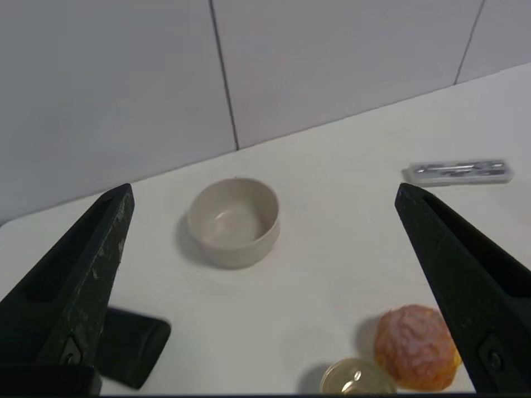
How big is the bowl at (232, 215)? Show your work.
Actual size: about 11.4 cm
Edges: (187, 224), (278, 221)
Size in the image = sqrt((278 - 187)^2 + (224 - 221)^2) = 91 px
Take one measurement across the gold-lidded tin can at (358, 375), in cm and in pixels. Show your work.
Actual size: about 5.5 cm
Edges: (323, 375), (389, 375)
Size in the image = 389 - 323 = 66 px
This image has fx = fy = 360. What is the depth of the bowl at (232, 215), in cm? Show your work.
Depth = focal length * actual size / size in the image = 360 * 11.4 / 91 = 45.1 cm
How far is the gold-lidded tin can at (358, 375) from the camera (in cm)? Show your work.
Depth = focal length * actual size / size in the image = 360 * 5.5 / 66 = 30.0 cm
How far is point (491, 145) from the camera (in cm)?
51.1
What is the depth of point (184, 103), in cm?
51.1
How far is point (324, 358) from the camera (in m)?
0.360
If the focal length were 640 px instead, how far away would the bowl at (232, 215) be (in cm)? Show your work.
Depth = focal length * actual size / size in the image = 640 * 11.4 / 91 = 80.2 cm
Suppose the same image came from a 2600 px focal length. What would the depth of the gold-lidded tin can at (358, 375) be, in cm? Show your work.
Depth = focal length * actual size / size in the image = 2600 * 5.5 / 66 = 216.7 cm
